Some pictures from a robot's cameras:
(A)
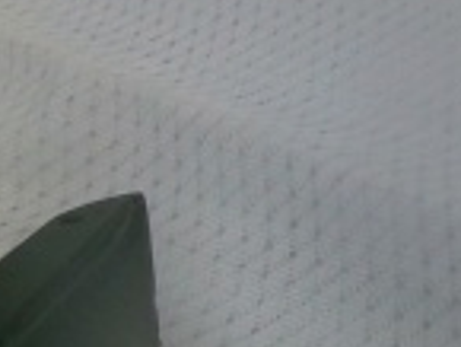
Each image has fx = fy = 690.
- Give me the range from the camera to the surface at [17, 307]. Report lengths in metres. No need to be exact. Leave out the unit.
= 0.07
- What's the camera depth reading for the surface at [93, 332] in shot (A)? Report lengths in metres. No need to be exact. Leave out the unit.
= 0.09
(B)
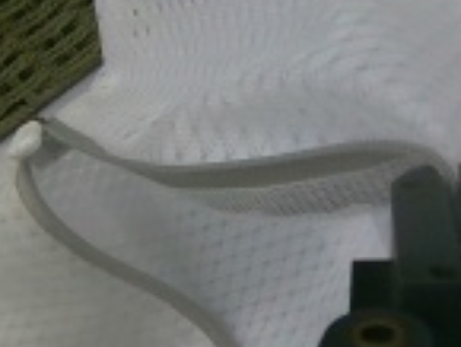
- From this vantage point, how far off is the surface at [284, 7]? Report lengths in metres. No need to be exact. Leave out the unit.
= 0.20
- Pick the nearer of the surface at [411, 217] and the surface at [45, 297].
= surface at [411, 217]
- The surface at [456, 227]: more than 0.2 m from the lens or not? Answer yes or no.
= no
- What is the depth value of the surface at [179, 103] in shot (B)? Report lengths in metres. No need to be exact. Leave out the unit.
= 0.21
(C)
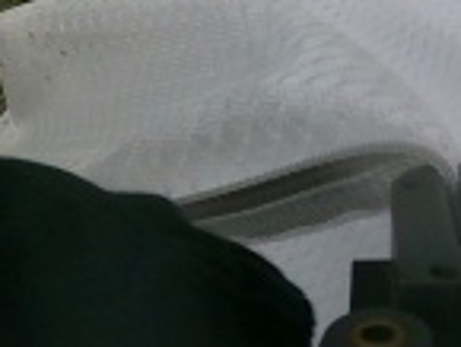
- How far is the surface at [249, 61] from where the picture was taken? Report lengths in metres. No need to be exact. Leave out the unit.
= 0.19
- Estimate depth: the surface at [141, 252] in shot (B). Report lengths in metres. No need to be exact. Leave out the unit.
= 0.23
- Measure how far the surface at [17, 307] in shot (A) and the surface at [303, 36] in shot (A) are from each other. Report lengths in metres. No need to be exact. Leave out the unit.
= 0.15
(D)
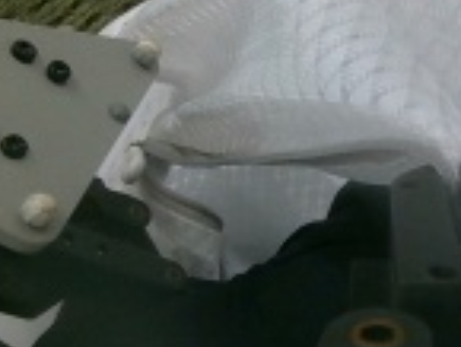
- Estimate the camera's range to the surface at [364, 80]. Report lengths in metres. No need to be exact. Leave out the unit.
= 0.17
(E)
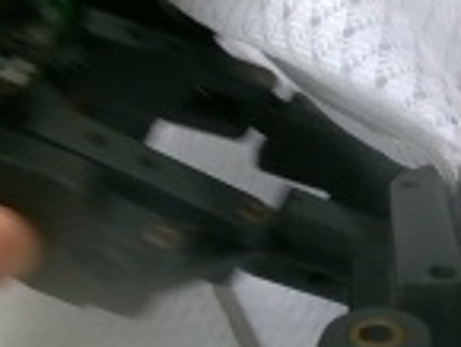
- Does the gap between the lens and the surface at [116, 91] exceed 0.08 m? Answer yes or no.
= yes
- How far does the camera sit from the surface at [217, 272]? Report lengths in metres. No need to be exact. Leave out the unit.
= 0.15
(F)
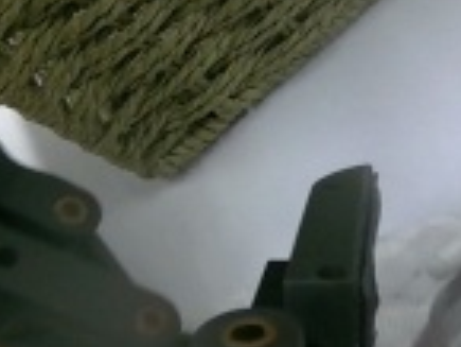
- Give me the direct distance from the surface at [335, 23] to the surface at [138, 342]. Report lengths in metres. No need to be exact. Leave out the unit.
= 0.11
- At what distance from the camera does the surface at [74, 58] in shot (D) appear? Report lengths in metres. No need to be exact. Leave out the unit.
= 0.15
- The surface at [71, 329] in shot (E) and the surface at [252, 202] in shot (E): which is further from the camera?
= surface at [71, 329] in shot (E)
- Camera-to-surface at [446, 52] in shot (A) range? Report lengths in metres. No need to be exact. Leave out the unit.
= 0.18
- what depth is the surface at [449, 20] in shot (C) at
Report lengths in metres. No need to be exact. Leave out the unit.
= 0.26
